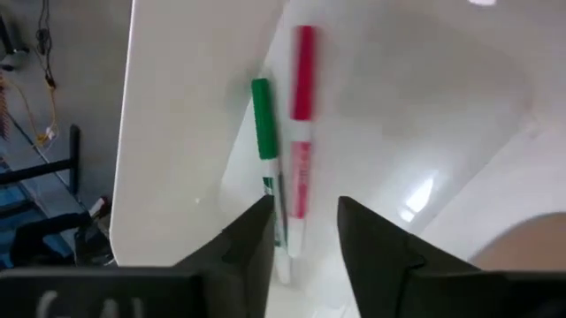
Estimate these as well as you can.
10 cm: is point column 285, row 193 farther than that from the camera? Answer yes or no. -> Yes.
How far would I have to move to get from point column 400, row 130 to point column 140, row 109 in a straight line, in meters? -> 0.119 m.
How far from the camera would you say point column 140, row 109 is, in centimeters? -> 12.3 cm.
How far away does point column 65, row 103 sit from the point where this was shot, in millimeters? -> 2308 mm.
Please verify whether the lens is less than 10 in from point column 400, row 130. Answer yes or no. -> Yes.
